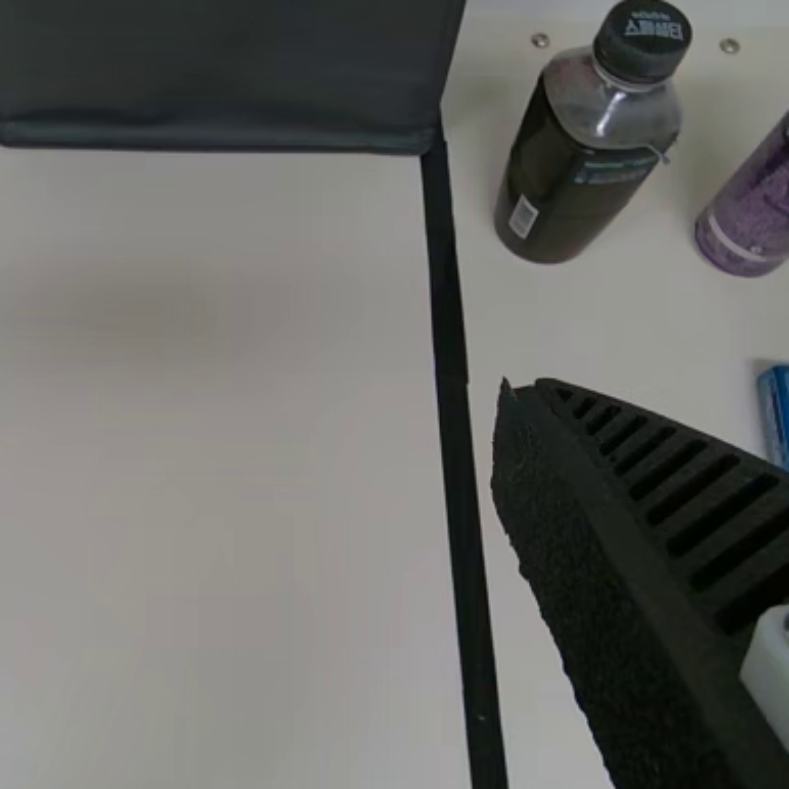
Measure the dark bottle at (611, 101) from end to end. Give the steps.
Actual span ≈ 16.0 cm
Edge pixels: (505, 239), (682, 12)
Span in pixels = sqrt((682 - 505)^2 + (239 - 12)^2) = 288 px
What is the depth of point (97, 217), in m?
0.52
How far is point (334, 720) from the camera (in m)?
0.40
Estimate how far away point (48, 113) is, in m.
0.52
